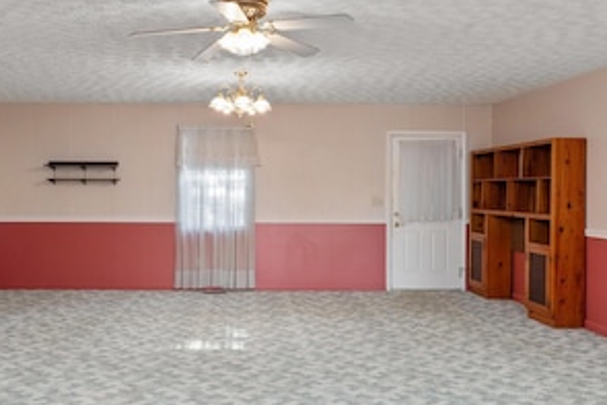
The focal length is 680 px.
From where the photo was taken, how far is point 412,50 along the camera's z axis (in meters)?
5.58

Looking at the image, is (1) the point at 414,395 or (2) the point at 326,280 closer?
(1) the point at 414,395

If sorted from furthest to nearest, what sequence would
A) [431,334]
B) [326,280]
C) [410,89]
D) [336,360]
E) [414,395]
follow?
[326,280], [410,89], [431,334], [336,360], [414,395]

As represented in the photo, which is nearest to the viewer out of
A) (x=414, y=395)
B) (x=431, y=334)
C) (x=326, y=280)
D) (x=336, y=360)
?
(x=414, y=395)

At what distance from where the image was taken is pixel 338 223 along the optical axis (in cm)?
917

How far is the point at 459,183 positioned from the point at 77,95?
5.02 m

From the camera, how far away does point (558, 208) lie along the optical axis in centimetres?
685

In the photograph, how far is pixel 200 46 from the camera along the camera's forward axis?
5.31m

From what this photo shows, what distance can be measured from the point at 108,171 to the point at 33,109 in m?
1.27

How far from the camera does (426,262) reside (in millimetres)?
9278

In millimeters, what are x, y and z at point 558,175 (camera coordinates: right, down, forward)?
(2418, -270, 6820)

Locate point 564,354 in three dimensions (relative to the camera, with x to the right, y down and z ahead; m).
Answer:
(2.08, 1.22, 5.83)

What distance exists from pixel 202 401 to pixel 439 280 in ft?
18.1

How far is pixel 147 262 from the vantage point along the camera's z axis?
29.1ft

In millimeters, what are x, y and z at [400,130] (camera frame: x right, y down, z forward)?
(1245, -960, 9124)

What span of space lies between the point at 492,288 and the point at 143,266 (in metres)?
4.40

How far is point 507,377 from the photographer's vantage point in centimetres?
509

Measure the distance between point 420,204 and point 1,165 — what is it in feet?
18.2

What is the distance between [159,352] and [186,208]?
11.3 ft

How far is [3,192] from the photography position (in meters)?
8.69

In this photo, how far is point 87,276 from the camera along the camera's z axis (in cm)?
884

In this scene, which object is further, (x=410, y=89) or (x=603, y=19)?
(x=410, y=89)

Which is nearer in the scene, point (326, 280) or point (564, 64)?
point (564, 64)
